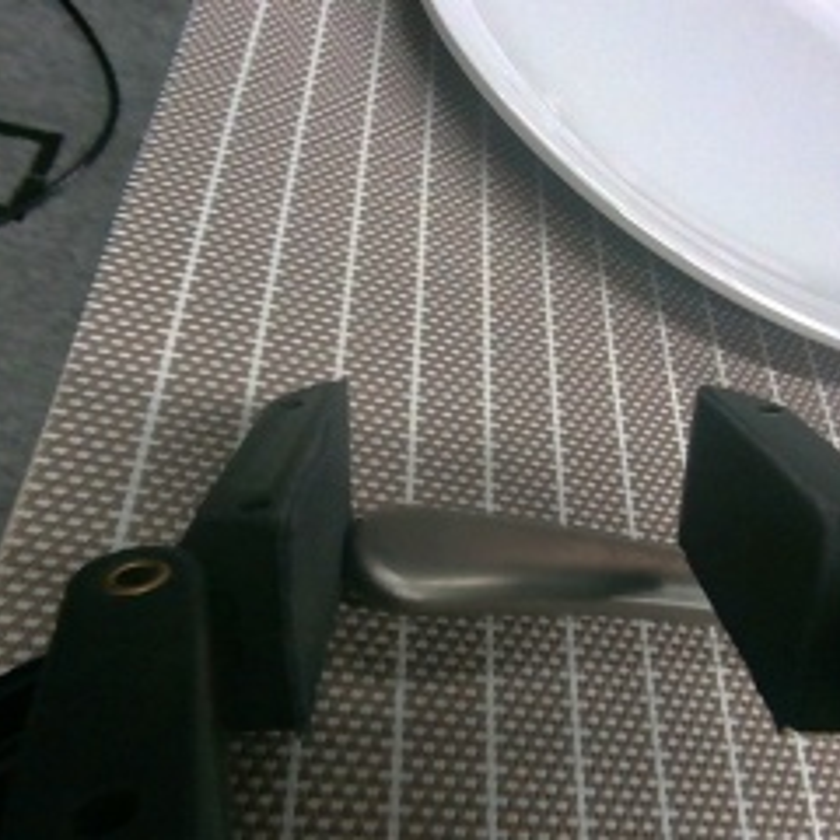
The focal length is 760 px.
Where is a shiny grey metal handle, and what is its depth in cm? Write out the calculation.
Pixel: (439, 561)
Edges: (529, 612), (531, 524)
Size in pixels = √((531 - 529)² + (612 - 524)²) = 88 px
True size ≈ 1.1 cm
Depth = focal length · true size / size in pixels = 760 · 1.1 / 88 = 9.5 cm
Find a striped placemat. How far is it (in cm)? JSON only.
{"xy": [351, 236], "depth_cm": 13.8}
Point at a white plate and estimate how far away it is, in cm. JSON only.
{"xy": [792, 134], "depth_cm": 20.8}
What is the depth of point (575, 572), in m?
0.096
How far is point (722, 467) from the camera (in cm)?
8.9
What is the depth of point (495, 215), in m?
0.155
